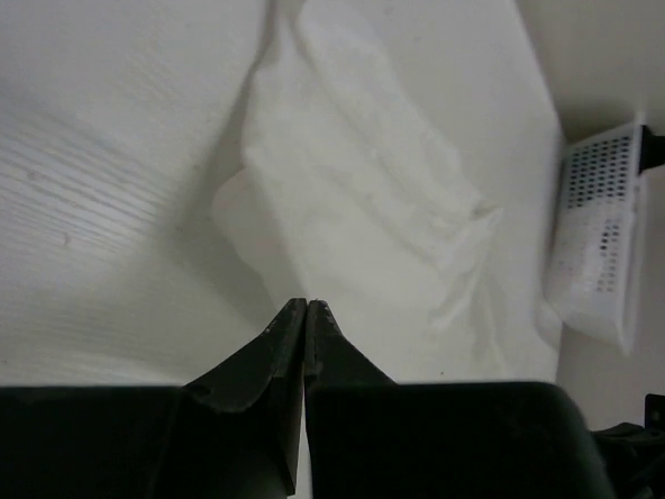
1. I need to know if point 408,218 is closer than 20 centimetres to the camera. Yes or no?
No.
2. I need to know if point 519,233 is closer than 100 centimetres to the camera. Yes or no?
Yes.
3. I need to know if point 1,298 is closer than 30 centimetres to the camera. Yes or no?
Yes.
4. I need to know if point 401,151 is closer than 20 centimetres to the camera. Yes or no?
No.
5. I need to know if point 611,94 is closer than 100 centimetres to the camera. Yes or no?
Yes.
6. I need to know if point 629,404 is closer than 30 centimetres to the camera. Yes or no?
No.
